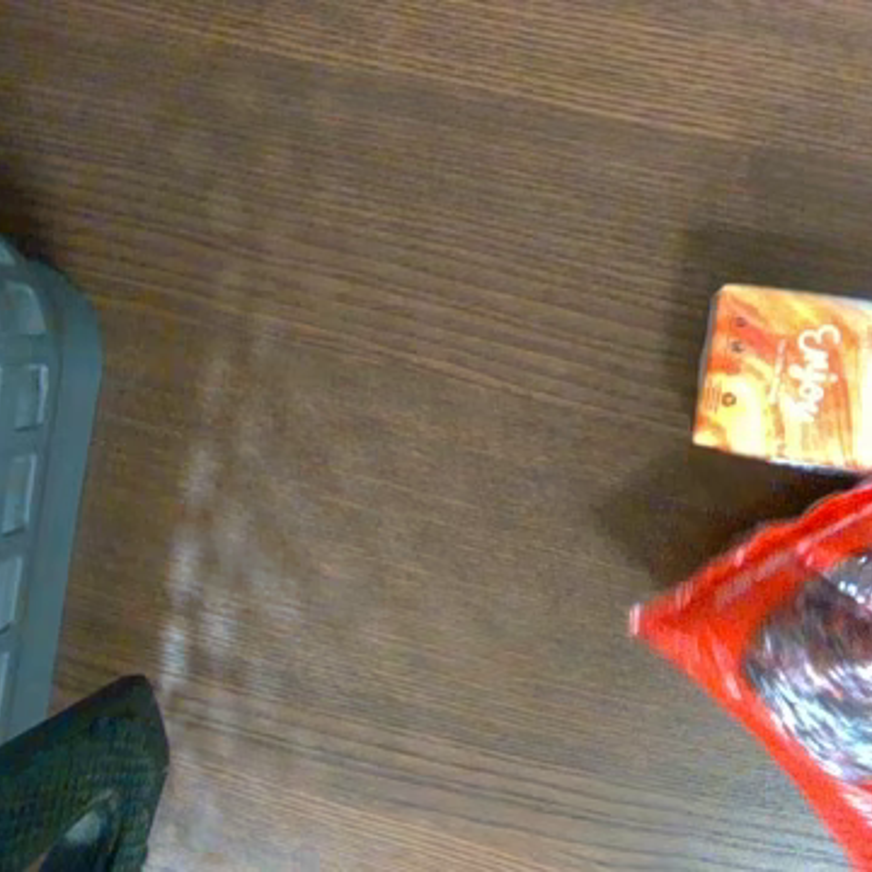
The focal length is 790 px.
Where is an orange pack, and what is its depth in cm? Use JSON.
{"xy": [827, 364], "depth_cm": 25.0}
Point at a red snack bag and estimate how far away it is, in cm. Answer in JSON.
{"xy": [832, 604], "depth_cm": 24.8}
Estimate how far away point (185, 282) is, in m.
0.306
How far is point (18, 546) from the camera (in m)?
0.272
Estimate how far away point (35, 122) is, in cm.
30.9
